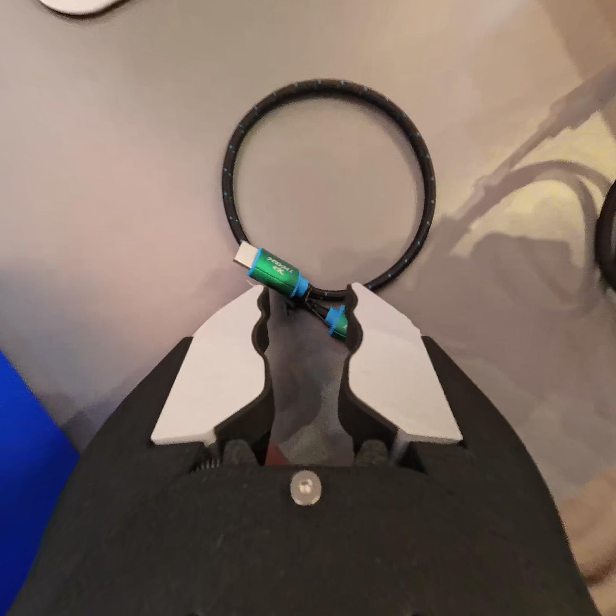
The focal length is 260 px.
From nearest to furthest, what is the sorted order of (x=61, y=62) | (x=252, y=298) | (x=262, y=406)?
(x=262, y=406)
(x=252, y=298)
(x=61, y=62)

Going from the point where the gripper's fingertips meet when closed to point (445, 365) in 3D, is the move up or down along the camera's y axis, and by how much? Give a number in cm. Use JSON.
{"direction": "down", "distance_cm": 2.8}

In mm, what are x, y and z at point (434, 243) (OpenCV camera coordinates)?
(81, -41, 165)

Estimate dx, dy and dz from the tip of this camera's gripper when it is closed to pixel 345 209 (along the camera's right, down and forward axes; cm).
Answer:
(2.3, -5.2, 1.9)

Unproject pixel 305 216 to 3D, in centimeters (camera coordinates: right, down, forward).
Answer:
(-0.1, -5.7, 16.0)

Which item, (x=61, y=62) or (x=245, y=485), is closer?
(x=245, y=485)

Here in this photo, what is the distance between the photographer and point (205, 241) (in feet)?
0.510

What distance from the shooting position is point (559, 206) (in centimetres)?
17.1

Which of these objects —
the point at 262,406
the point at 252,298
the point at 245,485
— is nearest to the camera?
the point at 245,485

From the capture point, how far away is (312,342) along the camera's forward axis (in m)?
0.159

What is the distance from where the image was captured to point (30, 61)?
0.490 feet

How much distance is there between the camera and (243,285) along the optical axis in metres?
0.157

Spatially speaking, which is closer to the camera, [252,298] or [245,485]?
[245,485]

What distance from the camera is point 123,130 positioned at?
0.501ft

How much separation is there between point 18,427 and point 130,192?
0.442ft

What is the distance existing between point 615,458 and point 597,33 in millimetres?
284

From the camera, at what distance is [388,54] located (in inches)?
6.46

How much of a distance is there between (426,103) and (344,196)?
8.1 centimetres

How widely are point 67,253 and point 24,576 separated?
0.146 metres

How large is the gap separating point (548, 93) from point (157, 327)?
0.292 m

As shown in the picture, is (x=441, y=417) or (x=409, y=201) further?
(x=409, y=201)

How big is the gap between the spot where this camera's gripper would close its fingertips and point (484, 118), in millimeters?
163

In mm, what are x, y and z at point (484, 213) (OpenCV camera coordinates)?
(114, -61, 167)

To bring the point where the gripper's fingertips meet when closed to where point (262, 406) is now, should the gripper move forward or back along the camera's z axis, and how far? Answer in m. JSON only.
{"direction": "back", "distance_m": 0.073}

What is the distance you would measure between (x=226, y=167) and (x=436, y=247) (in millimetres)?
137

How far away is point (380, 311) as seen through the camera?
4.11 inches

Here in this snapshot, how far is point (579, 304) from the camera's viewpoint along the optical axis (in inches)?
6.72
